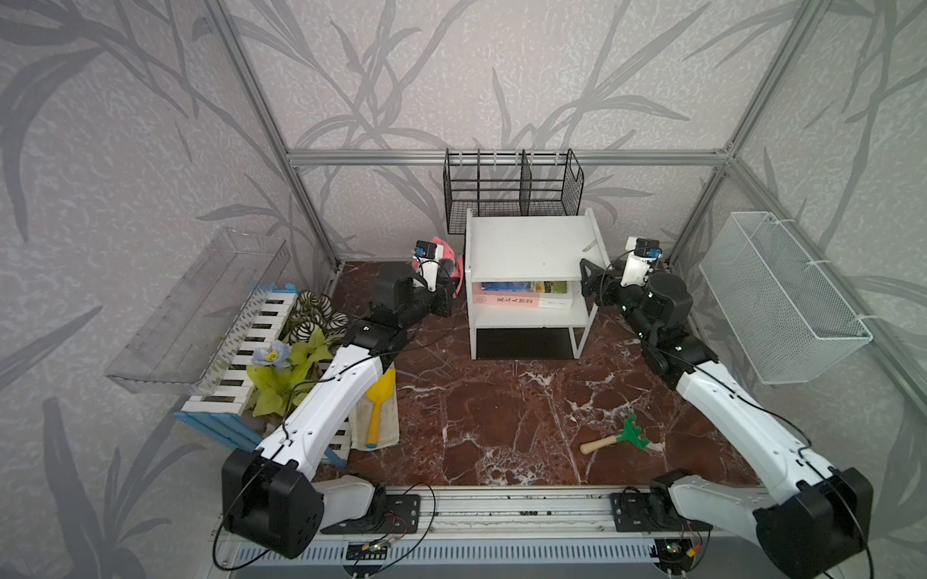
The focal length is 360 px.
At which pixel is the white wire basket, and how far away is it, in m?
(776, 323), 0.804 m
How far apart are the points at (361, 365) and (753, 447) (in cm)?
52.9
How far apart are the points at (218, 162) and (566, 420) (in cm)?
98.2
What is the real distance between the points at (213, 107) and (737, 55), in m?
1.145
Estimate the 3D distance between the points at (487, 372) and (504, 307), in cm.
20.4
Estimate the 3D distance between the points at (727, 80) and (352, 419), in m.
1.193
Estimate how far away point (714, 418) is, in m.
0.500
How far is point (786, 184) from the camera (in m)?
0.809
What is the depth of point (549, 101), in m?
0.875
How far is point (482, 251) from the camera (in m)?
0.773
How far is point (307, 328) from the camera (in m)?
0.723
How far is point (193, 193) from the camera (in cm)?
69.0
